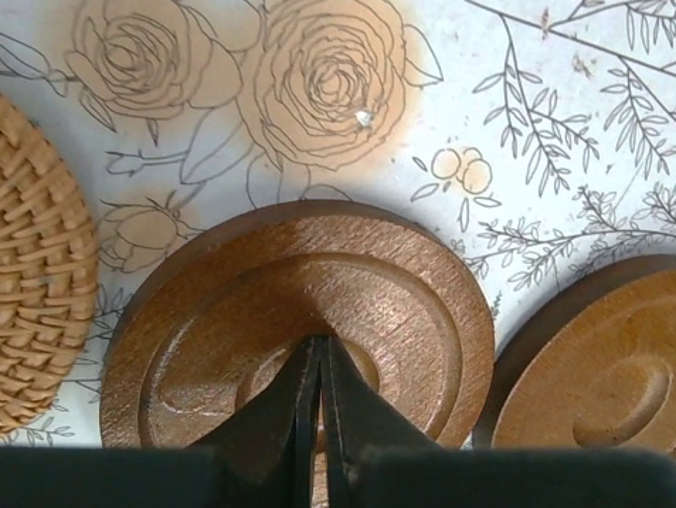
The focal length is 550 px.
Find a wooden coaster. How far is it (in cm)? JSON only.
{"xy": [281, 274], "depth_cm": 13.2}
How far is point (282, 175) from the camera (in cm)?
13.1
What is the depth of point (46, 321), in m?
0.122
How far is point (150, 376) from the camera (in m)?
0.134
